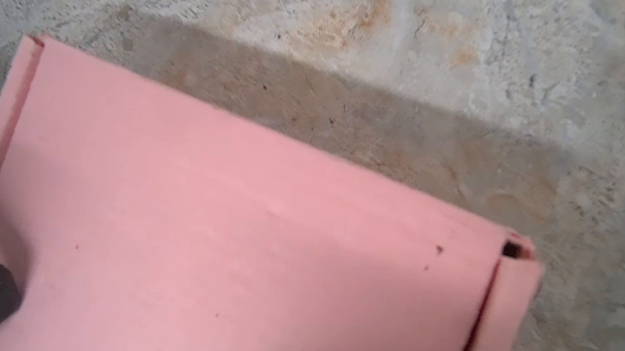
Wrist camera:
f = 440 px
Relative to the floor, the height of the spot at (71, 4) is 0.000m.
